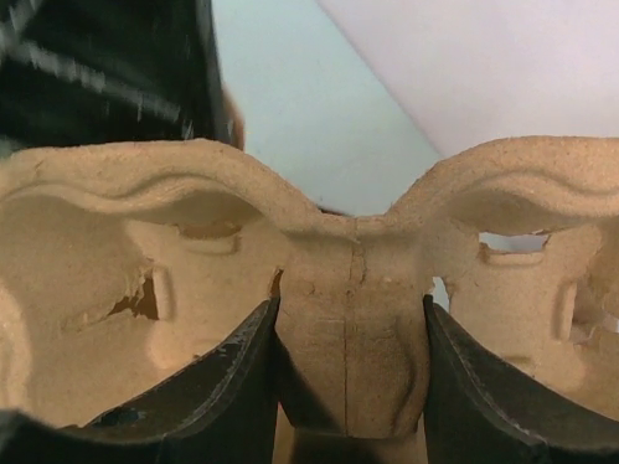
[INFO] the brown pulp cup carrier located at x=360, y=241 distance to camera (inches): 4.5
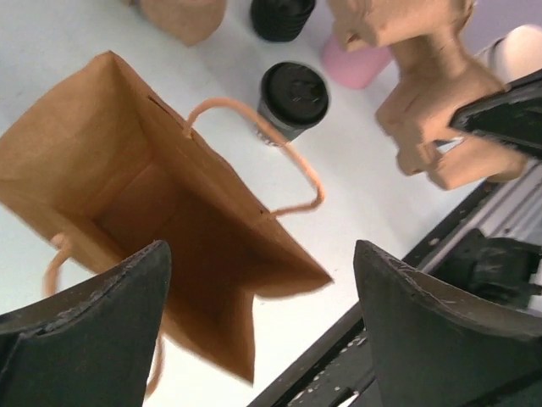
[INFO] the surface at x=453, y=250 distance to camera (inches): 23.0
